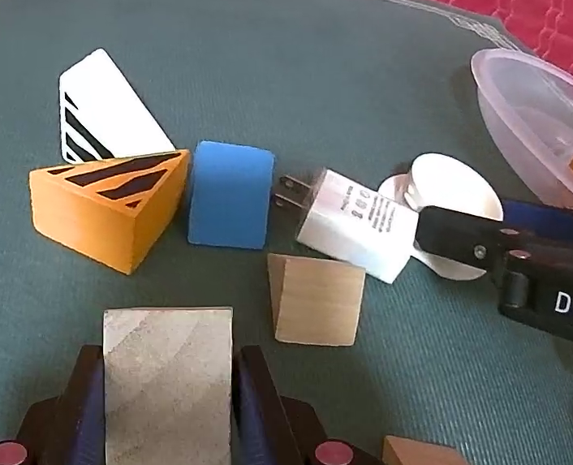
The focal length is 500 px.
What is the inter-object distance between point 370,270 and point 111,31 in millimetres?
220

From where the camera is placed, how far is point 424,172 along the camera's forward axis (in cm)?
21.8

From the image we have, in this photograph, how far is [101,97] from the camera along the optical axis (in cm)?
18.1

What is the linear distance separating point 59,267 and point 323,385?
9.8 centimetres

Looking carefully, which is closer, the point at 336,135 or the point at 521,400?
the point at 521,400

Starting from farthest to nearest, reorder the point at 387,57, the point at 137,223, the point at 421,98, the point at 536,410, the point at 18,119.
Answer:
the point at 387,57 > the point at 421,98 > the point at 18,119 > the point at 536,410 > the point at 137,223

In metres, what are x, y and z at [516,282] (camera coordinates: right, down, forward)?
(0.069, 0.015, 0.138)

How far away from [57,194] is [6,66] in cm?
14.1

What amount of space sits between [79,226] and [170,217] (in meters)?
0.04

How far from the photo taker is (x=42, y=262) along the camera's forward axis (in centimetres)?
15.8

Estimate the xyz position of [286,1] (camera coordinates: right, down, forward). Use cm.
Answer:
(0.7, -19.4, 39.3)

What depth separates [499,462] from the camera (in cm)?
15.6

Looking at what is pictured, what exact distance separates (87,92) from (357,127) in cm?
15.5

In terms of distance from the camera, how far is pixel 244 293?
0.18m

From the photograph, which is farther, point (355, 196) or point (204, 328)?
point (355, 196)

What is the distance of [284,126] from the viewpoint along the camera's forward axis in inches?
10.12

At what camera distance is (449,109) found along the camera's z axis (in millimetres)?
333

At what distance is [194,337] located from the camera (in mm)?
109

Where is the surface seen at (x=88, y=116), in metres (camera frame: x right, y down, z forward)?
(-0.074, -0.045, 0.176)

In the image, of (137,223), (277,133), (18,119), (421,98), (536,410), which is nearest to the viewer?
(137,223)

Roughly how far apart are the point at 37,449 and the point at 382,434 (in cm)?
11.3

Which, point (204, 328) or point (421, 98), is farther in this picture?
point (421, 98)

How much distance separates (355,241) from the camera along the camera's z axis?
0.609 ft
